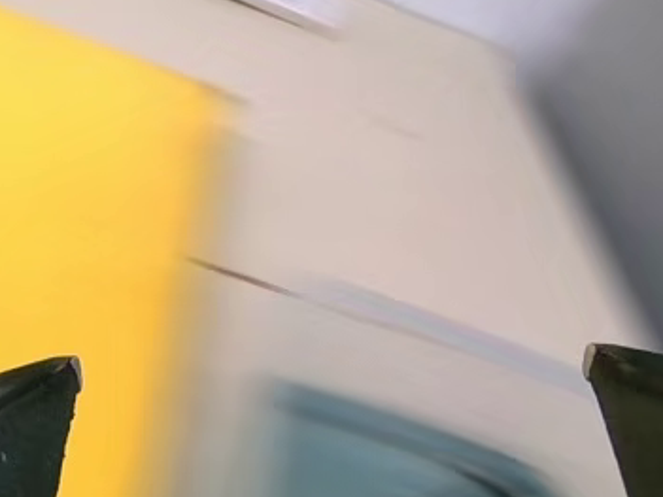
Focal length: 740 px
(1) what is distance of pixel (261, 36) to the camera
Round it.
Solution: 45cm
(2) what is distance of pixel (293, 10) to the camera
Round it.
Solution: 49cm
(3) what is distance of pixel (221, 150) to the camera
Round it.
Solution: 33cm
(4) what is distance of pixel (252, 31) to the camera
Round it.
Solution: 45cm
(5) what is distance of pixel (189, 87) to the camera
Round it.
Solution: 34cm
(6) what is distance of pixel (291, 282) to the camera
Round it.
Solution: 30cm
